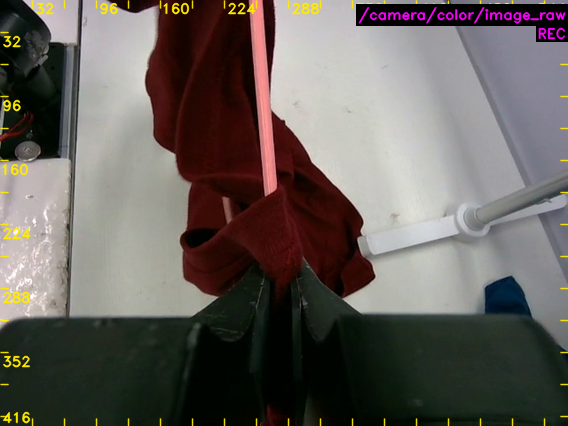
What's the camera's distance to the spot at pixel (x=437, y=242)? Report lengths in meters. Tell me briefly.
About 0.519 meters.
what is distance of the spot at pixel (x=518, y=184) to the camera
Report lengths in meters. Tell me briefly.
It's roughly 0.589 meters from the lens.
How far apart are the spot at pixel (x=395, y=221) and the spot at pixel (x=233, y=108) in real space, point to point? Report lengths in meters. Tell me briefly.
They're about 0.406 meters apart.
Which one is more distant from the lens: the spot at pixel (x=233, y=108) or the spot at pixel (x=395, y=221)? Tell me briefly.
The spot at pixel (x=395, y=221) is the farther one.
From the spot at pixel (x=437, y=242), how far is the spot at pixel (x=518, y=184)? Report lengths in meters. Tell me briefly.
It comes to 0.207 meters.
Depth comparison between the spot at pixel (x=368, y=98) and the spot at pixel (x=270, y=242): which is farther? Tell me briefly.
That's the spot at pixel (x=368, y=98).
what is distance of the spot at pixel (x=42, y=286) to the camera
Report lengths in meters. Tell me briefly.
I'd estimate 0.405 meters.
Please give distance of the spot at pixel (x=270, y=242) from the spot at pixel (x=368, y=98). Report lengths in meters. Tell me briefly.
It comes to 0.546 meters.
